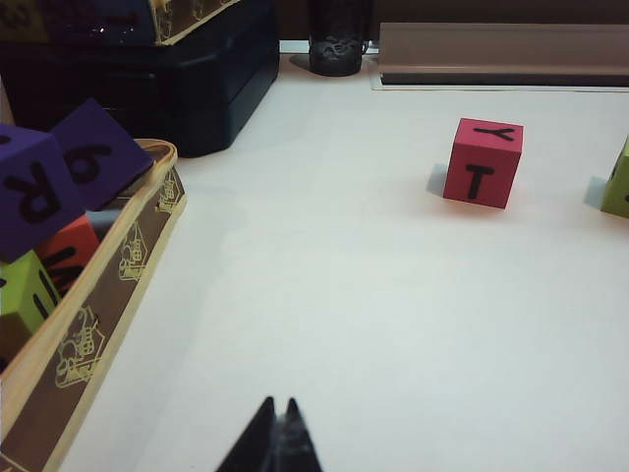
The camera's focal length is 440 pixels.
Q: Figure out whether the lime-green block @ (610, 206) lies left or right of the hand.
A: right
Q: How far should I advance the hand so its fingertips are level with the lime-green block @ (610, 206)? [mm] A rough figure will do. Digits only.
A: 256
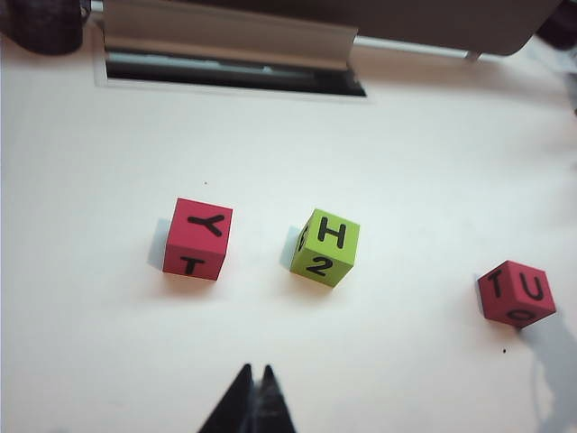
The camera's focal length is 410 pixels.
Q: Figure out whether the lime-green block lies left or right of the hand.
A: right
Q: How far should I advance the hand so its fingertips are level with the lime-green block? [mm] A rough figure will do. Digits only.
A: 259
